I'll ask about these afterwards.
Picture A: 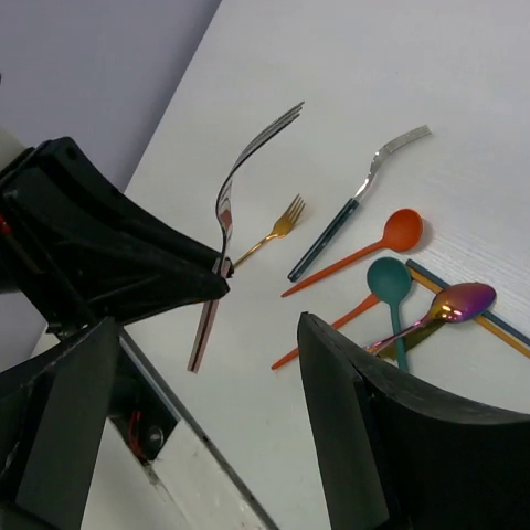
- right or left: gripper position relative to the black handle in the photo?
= left
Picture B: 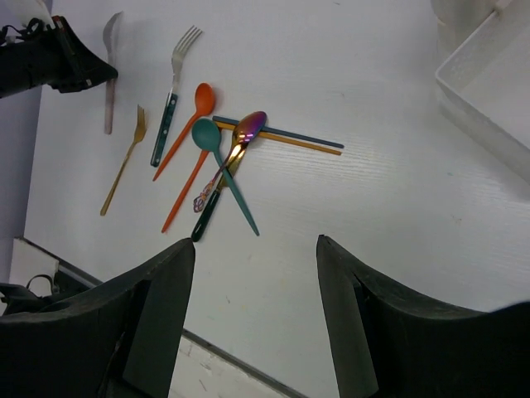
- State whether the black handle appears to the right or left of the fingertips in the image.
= left
